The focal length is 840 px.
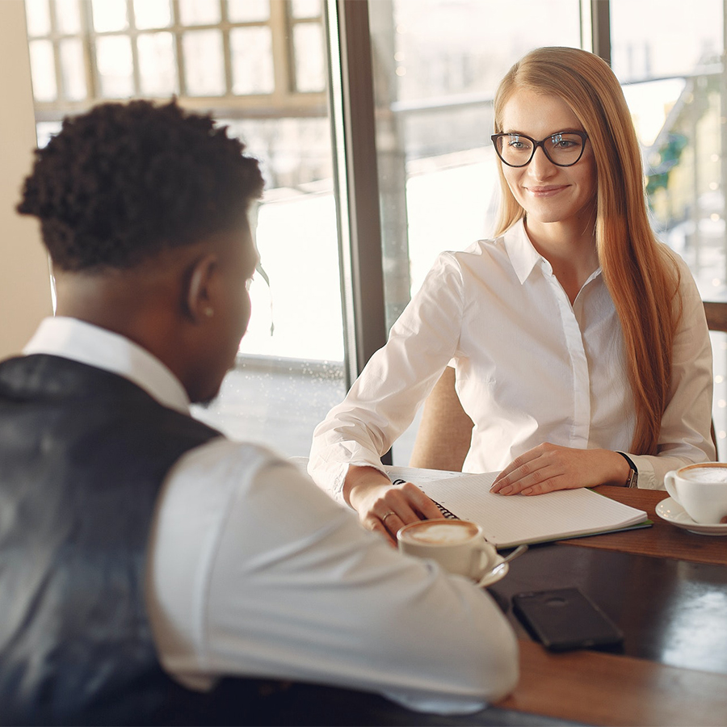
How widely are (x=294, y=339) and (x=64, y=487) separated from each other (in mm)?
1955

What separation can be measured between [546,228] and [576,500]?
2.41 ft

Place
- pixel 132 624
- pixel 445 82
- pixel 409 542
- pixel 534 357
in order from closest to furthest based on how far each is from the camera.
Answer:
1. pixel 132 624
2. pixel 409 542
3. pixel 534 357
4. pixel 445 82

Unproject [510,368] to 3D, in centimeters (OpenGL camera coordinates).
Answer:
(31, -1, -176)

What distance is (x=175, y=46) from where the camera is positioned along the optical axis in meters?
2.20

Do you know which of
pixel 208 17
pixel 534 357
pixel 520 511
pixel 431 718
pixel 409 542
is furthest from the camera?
pixel 208 17

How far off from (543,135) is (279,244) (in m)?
1.03

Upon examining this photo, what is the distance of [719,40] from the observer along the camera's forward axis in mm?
3750

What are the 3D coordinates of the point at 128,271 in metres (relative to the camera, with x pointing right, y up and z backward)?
(-0.21, 0.08, -0.74)

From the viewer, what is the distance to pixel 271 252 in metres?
2.52

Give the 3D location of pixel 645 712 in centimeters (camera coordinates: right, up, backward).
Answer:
(25, -31, -74)

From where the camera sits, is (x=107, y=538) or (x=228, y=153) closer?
(x=107, y=538)

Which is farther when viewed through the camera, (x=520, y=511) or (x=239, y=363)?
(x=239, y=363)

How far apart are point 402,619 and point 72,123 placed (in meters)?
0.53

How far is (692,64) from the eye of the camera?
380cm

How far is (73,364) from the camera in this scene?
0.72 m

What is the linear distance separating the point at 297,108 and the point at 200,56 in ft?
1.07

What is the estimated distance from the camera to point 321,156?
252 cm

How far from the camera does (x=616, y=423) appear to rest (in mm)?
1742

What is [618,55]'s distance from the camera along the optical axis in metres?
3.73

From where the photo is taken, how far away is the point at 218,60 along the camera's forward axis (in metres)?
2.34

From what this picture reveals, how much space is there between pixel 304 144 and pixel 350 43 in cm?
32

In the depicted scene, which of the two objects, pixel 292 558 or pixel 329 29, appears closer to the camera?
pixel 292 558
